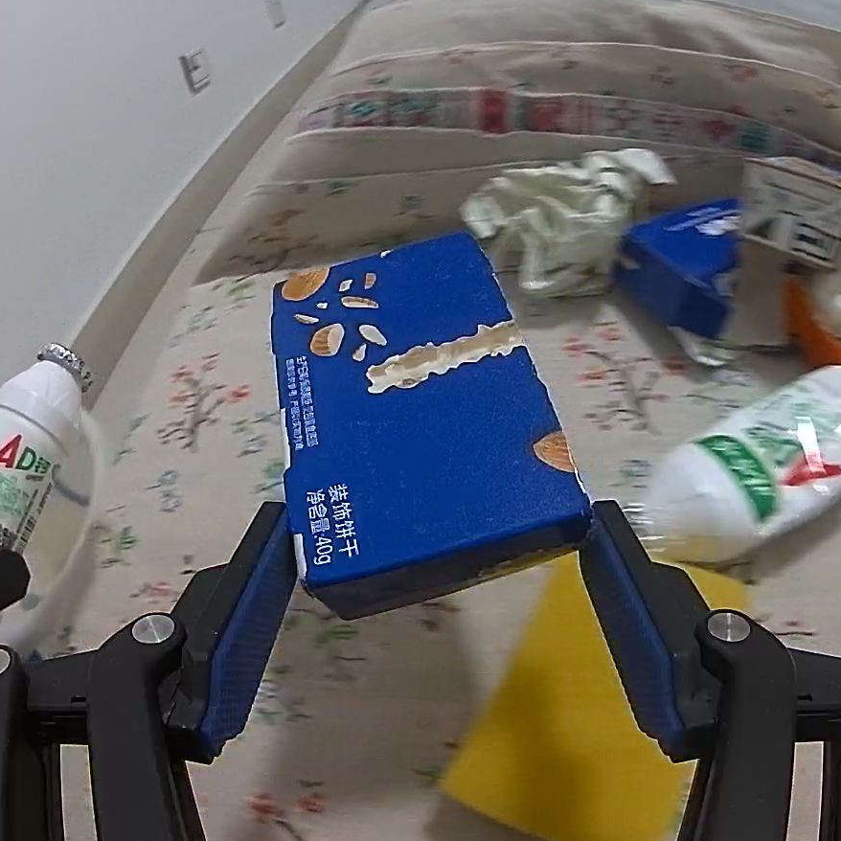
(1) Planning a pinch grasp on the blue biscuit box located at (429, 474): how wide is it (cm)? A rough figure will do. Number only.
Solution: 6
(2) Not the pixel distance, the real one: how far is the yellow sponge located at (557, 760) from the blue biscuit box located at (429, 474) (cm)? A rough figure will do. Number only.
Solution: 9
